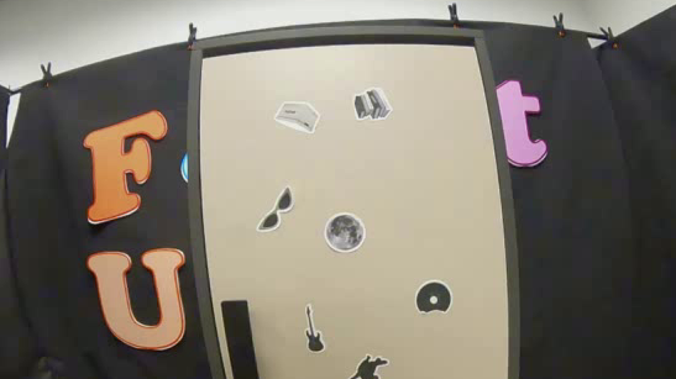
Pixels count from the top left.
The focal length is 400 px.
depth check: the point at (260, 364) vs the point at (527, 230), which is farther
Answer in a sentence. Answer: Between the point at (260, 364) and the point at (527, 230), the object deeper in the scene is the point at (527, 230).
Distance of the point at (109, 182) relative to the point at (527, 230)? Answer in a sentence. Answer: The vector from the point at (527, 230) to the point at (109, 182) has a length of 112.2 cm.
For my depth test, please say which of the point at (383, 253) and the point at (655, 62) is the farther object. Answer in a sentence. Answer: Of the point at (383, 253) and the point at (655, 62), the one sitting further away is the point at (655, 62).
between the point at (454, 348) and the point at (109, 182) which is further from camera
Answer in a sentence. Answer: As for the point at (454, 348) and the point at (109, 182), the farther away is the point at (109, 182).
I'd like to know the distance between the point at (383, 253) and the point at (454, 348). Answer in a sentence. Answer: Going straight from the point at (383, 253) to the point at (454, 348) covers 15.7 cm.
